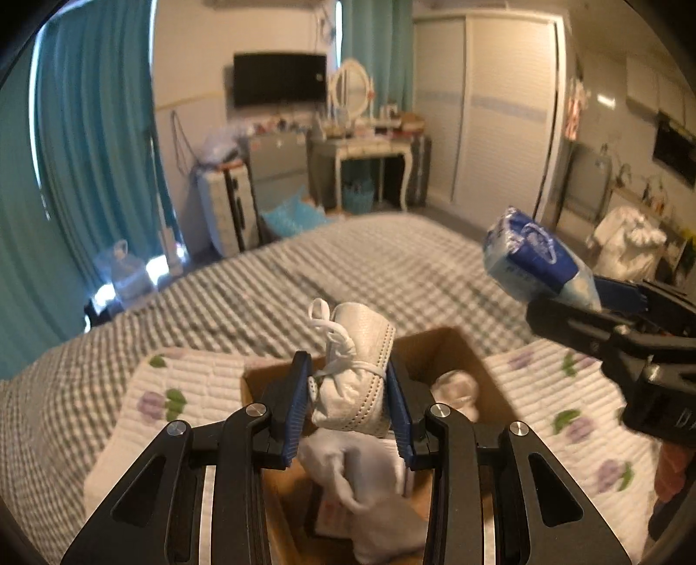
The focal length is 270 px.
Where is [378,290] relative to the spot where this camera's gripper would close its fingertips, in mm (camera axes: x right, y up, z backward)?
(55, 39, -312)

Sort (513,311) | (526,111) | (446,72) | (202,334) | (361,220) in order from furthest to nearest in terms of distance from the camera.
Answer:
(446,72), (526,111), (361,220), (513,311), (202,334)

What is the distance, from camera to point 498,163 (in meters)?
1.74

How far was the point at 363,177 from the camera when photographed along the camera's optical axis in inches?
87.72

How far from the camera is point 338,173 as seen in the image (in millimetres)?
1767

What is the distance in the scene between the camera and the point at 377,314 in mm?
123

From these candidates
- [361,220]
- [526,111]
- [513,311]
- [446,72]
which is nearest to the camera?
[513,311]

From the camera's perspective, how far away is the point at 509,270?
0.10m

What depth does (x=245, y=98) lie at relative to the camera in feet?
4.55

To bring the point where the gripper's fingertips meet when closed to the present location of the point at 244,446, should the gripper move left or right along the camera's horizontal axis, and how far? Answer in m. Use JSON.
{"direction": "left", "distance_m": 0.027}

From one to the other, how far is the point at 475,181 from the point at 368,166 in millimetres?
962

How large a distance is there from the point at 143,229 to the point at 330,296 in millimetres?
1864

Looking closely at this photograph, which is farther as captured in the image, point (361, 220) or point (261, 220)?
point (261, 220)

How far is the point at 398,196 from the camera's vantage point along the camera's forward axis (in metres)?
2.30

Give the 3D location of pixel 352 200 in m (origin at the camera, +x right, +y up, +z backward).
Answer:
(0.053, 0.701, -1.958)

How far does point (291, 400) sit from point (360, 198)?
2.04m

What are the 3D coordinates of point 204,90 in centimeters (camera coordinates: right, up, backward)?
(-94.1, 135.3, -122.4)

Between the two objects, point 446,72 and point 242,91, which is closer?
point 242,91

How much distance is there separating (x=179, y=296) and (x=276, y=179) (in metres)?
1.40

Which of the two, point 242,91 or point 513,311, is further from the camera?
point 242,91

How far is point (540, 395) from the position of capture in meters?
0.28

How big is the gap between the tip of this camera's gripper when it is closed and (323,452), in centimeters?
7.6

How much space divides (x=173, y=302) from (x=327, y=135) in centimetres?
177.6

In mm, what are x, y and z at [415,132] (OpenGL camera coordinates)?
(585, 1351, -1915)

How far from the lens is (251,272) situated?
46.5 cm

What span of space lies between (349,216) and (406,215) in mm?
1059

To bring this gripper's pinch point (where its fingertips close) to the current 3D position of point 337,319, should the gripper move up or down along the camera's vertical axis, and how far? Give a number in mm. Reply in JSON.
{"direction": "up", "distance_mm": 23}
